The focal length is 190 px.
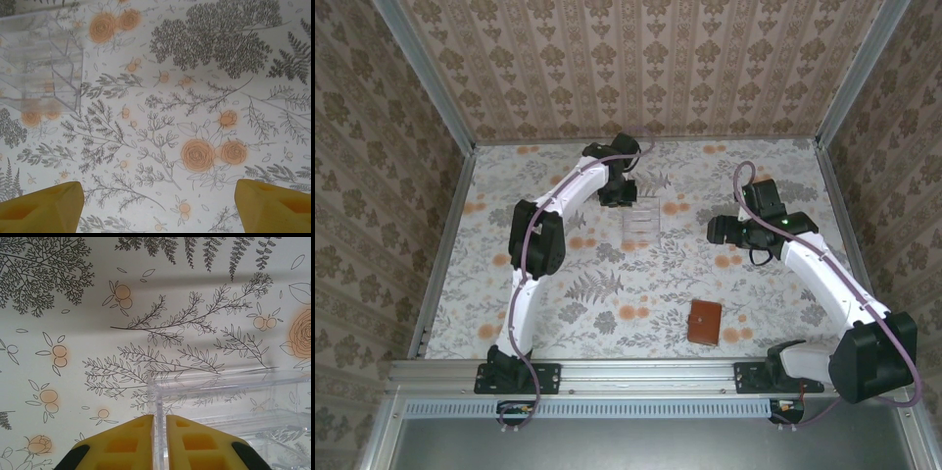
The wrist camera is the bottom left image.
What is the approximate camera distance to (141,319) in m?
0.14

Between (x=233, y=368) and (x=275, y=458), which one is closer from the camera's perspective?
(x=233, y=368)

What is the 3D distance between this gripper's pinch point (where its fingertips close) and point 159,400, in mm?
58

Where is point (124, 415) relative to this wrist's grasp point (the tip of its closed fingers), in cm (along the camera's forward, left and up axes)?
(5.9, 2.9, -1.5)

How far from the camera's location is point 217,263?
0.431 ft

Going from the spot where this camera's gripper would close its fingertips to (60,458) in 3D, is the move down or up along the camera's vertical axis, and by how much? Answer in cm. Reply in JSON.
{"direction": "down", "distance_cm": 5.4}

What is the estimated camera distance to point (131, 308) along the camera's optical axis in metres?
0.13

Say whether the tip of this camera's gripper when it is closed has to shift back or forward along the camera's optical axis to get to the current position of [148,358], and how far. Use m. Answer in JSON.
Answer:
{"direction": "forward", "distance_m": 0.050}

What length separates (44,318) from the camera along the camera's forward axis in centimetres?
12.9

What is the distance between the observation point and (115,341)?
138 mm

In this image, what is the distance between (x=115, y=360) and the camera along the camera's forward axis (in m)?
0.14

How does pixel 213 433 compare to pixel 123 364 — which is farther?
pixel 123 364

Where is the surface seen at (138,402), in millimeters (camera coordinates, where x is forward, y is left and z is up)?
(151, 14, -39)

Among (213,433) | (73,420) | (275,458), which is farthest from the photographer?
(275,458)

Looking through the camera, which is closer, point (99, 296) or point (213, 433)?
point (213, 433)

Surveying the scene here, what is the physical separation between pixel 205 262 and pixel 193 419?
0.12 meters

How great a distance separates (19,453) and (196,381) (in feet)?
0.51

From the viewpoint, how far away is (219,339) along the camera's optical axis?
0.14 meters

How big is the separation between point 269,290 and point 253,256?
0.03 metres

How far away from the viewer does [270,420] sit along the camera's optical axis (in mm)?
169

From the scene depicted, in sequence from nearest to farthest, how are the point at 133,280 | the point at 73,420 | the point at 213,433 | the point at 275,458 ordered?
the point at 213,433
the point at 133,280
the point at 73,420
the point at 275,458

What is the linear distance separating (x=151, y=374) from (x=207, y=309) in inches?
2.52

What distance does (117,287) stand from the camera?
0.13 meters

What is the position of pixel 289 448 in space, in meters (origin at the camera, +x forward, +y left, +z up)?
(0.179, -0.127, -0.090)

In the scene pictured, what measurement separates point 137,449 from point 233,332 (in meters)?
0.12

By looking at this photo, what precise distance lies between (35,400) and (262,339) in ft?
0.60

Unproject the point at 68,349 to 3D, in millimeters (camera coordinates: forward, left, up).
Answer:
(136, 64, 3)
